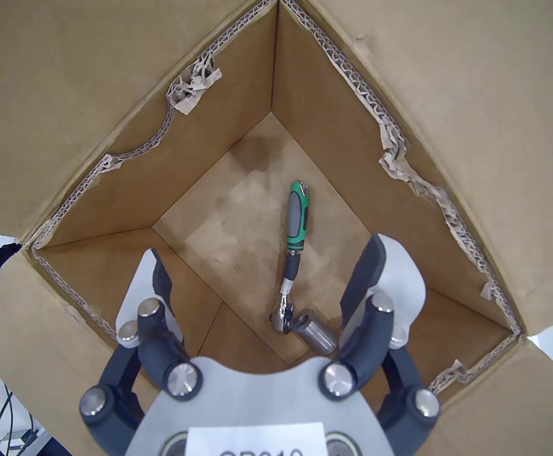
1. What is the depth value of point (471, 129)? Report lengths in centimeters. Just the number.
10.8
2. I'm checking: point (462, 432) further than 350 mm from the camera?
No
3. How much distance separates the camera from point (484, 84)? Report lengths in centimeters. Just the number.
9.9
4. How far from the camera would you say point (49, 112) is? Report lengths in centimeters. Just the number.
9.6
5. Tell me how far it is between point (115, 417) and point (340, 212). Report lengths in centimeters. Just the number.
27.8
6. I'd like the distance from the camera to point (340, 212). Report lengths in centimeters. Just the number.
28.5
